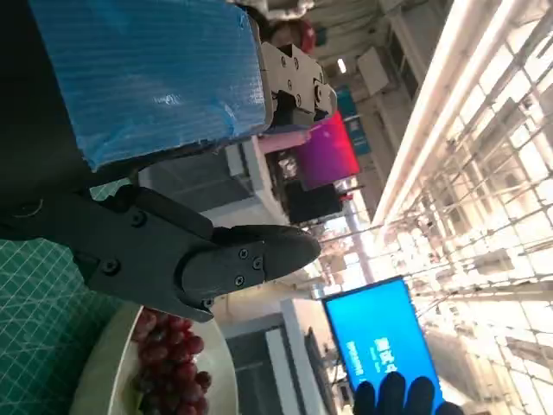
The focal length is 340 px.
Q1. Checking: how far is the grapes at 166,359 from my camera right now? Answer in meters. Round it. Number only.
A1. 0.33

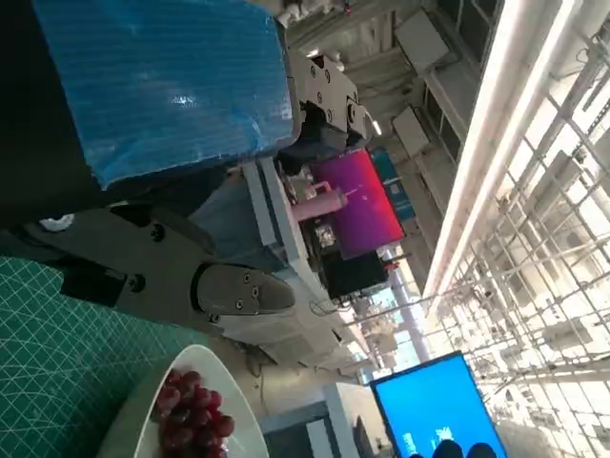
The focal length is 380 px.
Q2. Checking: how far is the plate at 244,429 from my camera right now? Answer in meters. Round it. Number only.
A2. 0.41

